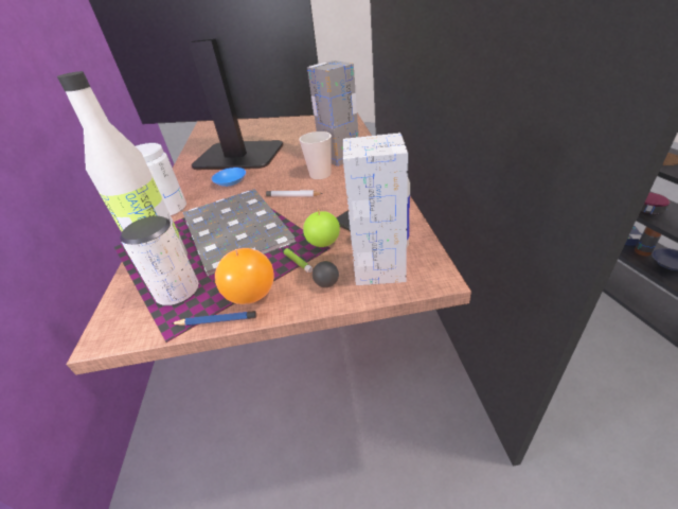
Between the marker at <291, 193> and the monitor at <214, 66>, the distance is thirty-six centimetres.
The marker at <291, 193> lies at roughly seventy-seven centimetres from the camera.
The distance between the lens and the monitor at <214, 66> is eighty-three centimetres.
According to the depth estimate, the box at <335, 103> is seventy-nine centimetres from the camera.
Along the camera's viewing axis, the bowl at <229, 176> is eighty-eight centimetres out.
